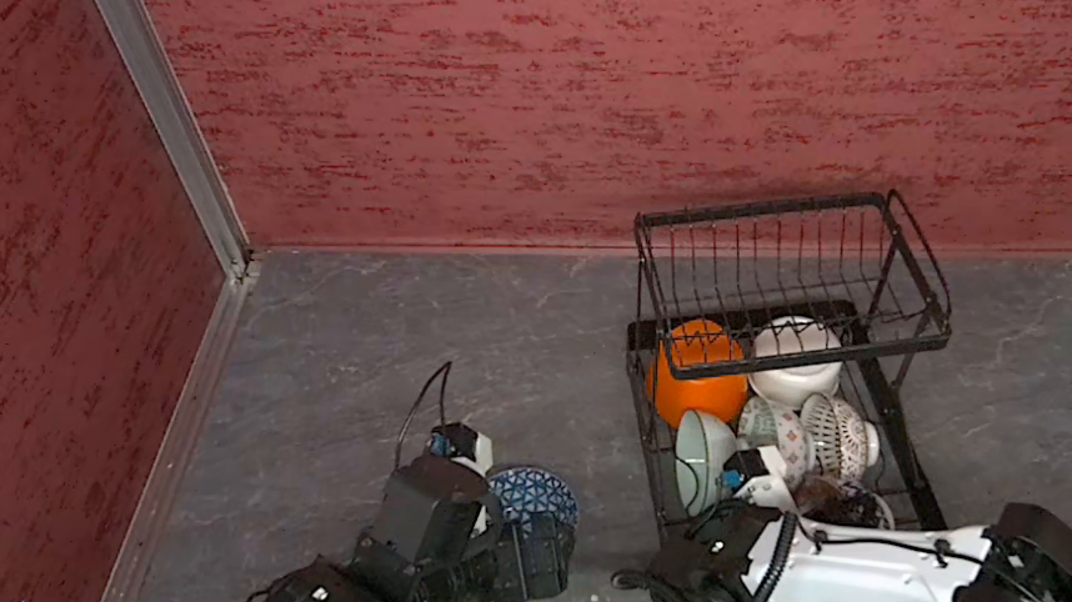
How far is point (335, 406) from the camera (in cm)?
107.2
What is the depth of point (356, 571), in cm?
60.7
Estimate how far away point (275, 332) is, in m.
1.157
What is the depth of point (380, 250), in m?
1.254
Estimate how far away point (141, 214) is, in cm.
105.0
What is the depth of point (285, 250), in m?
1.245
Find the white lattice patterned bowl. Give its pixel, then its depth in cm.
(840, 445), 92.2 cm
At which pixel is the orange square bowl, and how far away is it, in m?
(726, 400), 1.012 m
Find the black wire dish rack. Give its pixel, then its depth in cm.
(726, 295), 92.7 cm
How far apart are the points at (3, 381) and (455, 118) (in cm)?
54.7
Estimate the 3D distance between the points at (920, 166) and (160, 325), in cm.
96.5
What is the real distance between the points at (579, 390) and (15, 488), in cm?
57.3
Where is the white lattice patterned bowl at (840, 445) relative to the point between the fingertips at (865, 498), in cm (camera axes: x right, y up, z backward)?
-0.8, 4.3, -6.9
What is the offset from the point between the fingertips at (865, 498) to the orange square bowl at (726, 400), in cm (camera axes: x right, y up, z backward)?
-11.4, 8.3, -15.9
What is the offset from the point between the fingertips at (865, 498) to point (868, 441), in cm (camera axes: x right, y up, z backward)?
2.9, 4.3, -9.7
